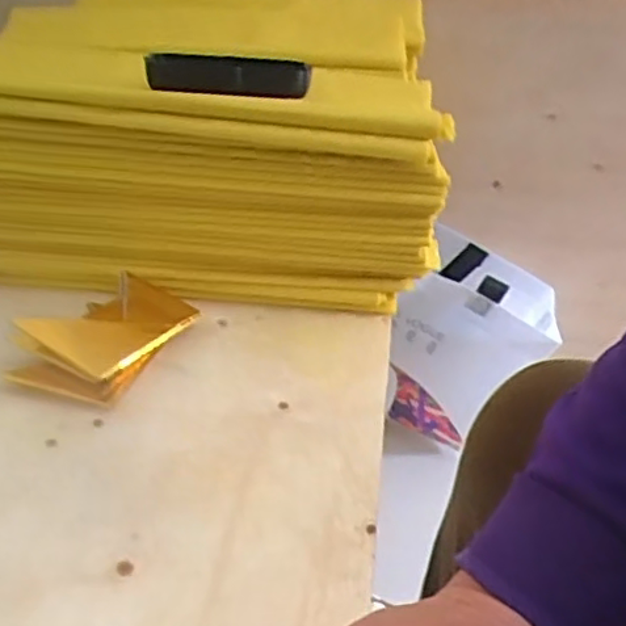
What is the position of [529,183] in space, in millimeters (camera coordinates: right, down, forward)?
(277, -166, 971)

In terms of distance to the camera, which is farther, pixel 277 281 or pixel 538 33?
pixel 538 33

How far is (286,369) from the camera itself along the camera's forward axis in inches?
18.92

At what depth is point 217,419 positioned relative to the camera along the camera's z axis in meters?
0.432

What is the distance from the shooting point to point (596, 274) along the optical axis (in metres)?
0.994

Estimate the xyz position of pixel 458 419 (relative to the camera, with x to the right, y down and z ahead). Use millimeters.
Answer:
(197, 145, 1007)

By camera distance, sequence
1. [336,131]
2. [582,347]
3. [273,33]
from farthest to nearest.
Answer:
1. [582,347]
2. [273,33]
3. [336,131]

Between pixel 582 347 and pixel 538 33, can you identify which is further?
pixel 582 347

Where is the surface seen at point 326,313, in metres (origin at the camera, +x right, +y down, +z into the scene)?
(0.009, 0.000, 0.538)

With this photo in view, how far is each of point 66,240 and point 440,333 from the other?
1.764ft

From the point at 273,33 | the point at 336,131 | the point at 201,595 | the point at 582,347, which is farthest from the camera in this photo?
the point at 582,347

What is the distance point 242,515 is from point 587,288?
754 mm

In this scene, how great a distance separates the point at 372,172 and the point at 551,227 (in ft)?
1.854

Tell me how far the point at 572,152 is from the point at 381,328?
539 millimetres

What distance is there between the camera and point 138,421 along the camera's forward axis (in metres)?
0.423

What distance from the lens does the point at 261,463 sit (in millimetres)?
403

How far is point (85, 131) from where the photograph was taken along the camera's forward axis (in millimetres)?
497

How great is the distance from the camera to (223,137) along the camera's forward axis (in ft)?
1.610

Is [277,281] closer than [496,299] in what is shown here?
Yes

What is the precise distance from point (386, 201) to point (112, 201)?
0.191 m

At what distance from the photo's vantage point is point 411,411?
1014 millimetres

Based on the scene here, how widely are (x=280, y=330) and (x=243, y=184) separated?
10.4cm

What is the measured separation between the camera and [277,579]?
340 millimetres
